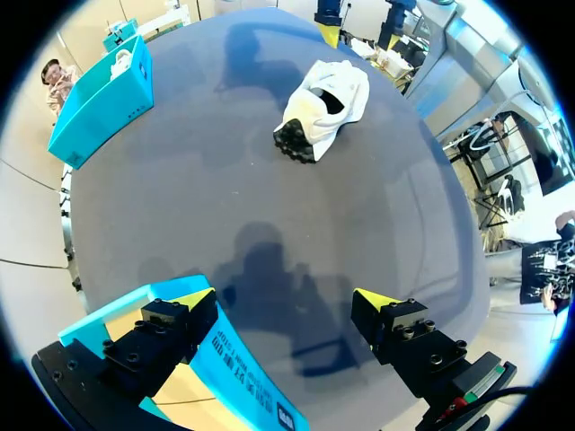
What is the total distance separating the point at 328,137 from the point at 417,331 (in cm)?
30.9

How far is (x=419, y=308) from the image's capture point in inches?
2.52

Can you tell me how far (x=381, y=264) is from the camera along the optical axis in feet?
0.954

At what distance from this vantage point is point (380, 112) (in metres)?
0.362

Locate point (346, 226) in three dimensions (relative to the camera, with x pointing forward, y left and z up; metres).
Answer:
(0.298, -0.098, -0.011)

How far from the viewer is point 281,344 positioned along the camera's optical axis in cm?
25.1

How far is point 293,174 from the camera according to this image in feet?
1.005

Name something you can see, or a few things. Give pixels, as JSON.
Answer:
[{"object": "shoe", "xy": [328, 102]}, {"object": "box", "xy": [100, 100]}]

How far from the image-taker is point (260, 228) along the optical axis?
0.284 metres

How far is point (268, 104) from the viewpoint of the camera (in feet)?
1.094

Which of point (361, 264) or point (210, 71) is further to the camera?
point (210, 71)

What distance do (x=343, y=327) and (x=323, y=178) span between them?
9.90 inches

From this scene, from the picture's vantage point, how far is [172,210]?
276mm

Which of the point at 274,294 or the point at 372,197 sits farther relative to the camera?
the point at 372,197

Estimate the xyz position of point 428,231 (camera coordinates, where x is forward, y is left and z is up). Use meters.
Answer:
(0.313, -0.295, -0.024)

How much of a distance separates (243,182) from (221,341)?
0.769 ft

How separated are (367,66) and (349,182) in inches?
17.67

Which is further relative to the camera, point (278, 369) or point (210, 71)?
point (210, 71)
